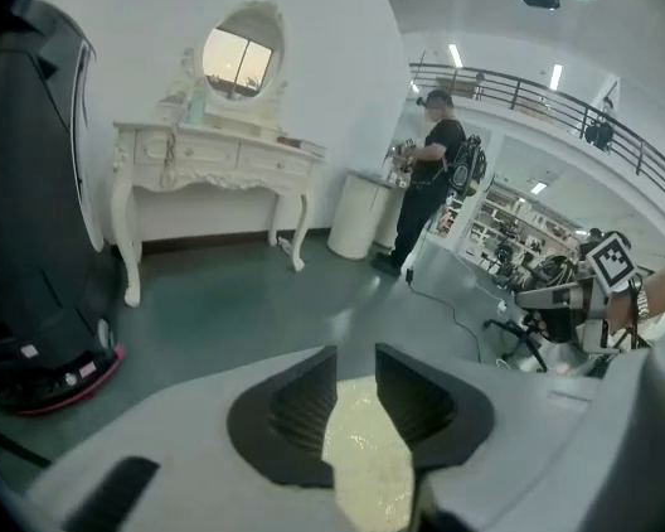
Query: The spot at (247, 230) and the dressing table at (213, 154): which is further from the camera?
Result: Between the spot at (247, 230) and the dressing table at (213, 154), the greater distance from the camera belongs to the spot at (247, 230).
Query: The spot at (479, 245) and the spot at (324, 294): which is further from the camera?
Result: Between the spot at (479, 245) and the spot at (324, 294), the greater distance from the camera belongs to the spot at (479, 245).
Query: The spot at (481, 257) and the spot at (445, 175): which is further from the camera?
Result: Between the spot at (481, 257) and the spot at (445, 175), the greater distance from the camera belongs to the spot at (481, 257).
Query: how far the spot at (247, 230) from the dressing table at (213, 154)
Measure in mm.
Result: Straight-line distance, the spot at (247, 230) to the dressing table at (213, 154): 764 mm.
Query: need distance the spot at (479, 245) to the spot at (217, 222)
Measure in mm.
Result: The straight-line distance between the spot at (479, 245) and the spot at (217, 222) is 3780 mm.
